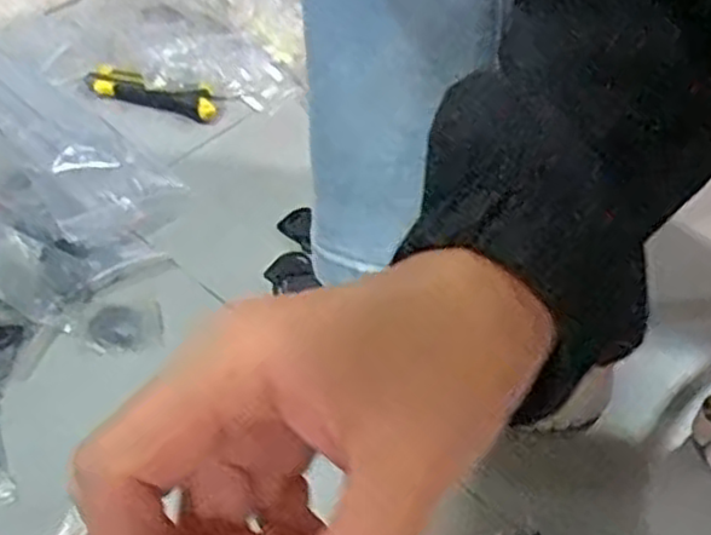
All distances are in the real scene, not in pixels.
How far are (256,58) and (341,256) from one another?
0.41 m

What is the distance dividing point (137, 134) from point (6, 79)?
0.726ft

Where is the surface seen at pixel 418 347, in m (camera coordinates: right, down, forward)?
(0.014, 0.018, 0.182)

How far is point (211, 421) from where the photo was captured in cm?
16.4

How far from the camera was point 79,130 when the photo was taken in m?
0.78

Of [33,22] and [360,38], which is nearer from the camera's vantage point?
[360,38]

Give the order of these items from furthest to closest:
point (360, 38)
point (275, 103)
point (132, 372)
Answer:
point (275, 103)
point (132, 372)
point (360, 38)

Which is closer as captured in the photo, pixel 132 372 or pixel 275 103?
pixel 132 372

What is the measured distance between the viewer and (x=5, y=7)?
0.89m

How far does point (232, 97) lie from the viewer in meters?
0.83

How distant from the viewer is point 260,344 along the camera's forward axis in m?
0.17

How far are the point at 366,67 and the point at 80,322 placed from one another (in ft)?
1.05

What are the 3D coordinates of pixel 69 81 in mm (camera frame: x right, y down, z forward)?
(-278, -177, 843)

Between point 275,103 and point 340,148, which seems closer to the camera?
point 340,148

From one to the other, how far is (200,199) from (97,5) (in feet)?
0.97

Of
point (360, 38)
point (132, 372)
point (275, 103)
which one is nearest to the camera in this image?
point (360, 38)

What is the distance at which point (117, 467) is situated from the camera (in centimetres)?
15.7

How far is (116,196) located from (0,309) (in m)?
0.14

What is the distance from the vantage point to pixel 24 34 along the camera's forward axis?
90.8cm

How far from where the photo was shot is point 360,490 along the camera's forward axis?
16.7 centimetres

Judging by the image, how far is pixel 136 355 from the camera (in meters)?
0.66

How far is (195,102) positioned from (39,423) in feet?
1.15

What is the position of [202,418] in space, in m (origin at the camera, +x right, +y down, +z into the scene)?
(-0.030, 0.030, 0.163)
